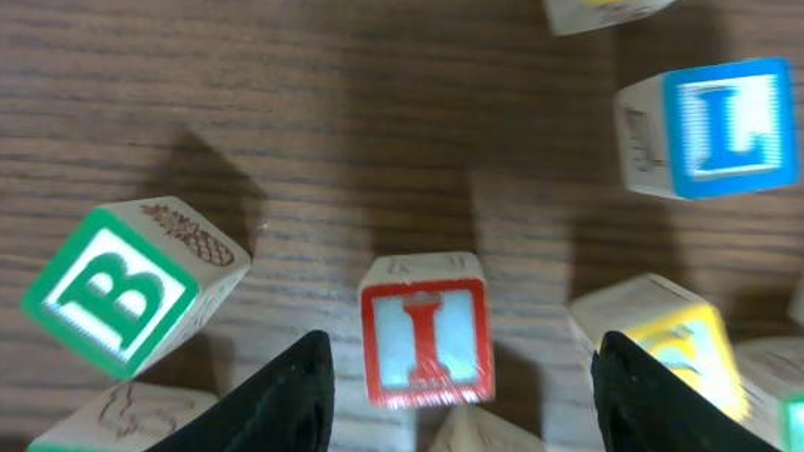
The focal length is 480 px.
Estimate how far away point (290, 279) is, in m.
0.139
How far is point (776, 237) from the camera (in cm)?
14.5
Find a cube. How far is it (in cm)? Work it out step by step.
Location: (705, 120)
Edge pixels: (699, 68), (715, 196)
Apparent size = sqrt((715 - 699)^2 + (196 - 68)^2) = 129 px
True size: about 3.0 cm
Depth = focal length * true size / apparent size = 480 * 3.0 / 129 = 11.2 cm
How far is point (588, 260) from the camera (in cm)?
14.2
